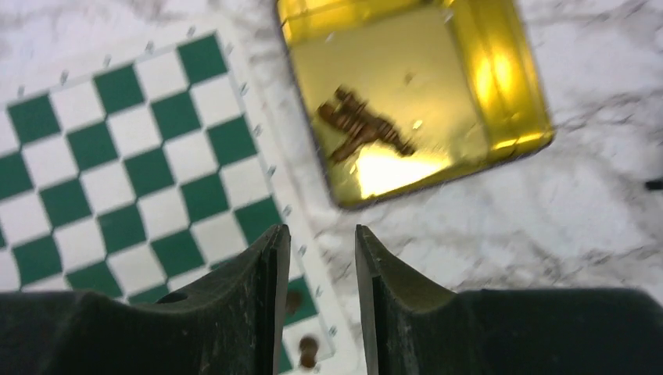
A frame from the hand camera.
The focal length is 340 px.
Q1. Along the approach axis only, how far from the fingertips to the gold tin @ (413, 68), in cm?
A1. 18.7 cm.

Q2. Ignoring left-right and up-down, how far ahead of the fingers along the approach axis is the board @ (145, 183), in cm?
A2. 10.6 cm.

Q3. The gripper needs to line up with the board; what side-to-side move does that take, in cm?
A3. Left 15.3 cm.

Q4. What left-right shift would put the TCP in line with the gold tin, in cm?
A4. Right 7.5 cm.

